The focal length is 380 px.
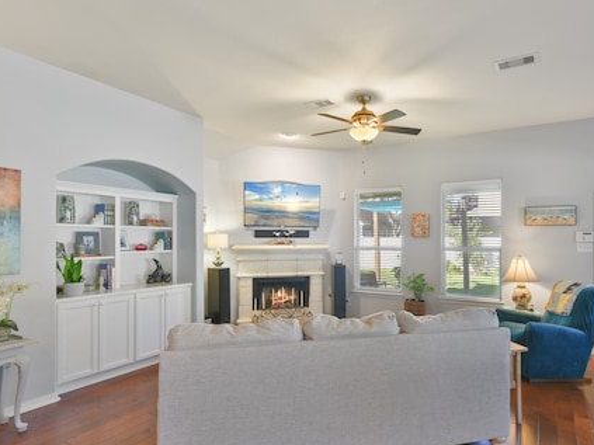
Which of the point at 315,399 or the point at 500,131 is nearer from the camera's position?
the point at 315,399

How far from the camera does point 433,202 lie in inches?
218

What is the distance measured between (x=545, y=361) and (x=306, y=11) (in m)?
3.65

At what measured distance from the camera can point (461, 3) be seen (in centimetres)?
230

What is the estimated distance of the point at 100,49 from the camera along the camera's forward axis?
3.29 m

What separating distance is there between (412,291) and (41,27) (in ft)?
16.5

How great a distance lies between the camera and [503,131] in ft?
16.1

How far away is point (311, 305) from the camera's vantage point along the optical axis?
6108mm

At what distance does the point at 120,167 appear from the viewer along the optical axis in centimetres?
461

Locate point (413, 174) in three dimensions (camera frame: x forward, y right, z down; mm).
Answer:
(5739, 1825, -732)

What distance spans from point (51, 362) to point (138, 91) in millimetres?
2624

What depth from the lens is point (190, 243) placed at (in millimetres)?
4912

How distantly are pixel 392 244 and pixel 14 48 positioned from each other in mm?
4845

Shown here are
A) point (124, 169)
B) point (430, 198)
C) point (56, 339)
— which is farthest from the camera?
point (430, 198)

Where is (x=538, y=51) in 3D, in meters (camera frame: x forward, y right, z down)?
(2.79, 1.89, -1.34)

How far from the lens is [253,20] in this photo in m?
2.69

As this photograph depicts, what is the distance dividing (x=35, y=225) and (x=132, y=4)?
6.60 feet

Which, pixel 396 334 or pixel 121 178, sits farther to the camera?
pixel 121 178

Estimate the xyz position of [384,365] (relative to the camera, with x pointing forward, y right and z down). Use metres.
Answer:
(2.24, 0.53, 0.87)

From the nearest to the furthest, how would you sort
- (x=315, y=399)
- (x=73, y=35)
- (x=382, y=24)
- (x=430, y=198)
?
(x=315, y=399) → (x=382, y=24) → (x=73, y=35) → (x=430, y=198)

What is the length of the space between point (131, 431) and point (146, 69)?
2931 mm

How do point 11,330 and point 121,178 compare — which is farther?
point 121,178

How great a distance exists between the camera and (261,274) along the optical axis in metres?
6.08
